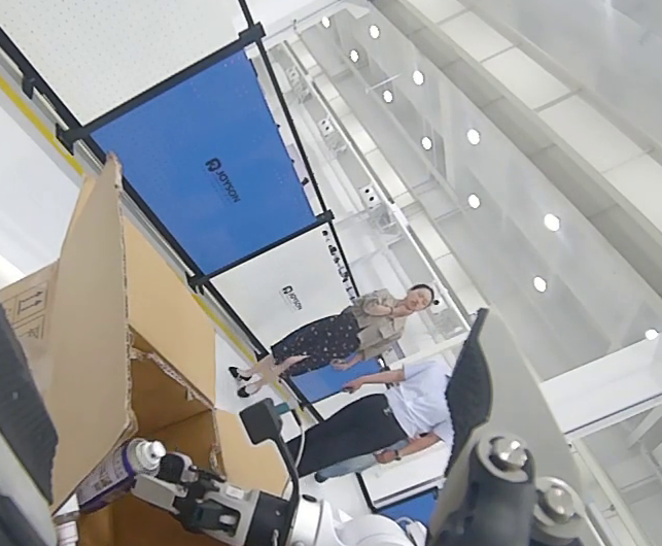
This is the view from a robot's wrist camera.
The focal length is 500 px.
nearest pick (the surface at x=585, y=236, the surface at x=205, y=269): The surface at x=205, y=269
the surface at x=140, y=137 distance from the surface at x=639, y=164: 4.90 m
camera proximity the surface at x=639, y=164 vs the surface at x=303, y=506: The surface at x=303, y=506
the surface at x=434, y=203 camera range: 7.76 m
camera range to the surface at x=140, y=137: 2.56 m
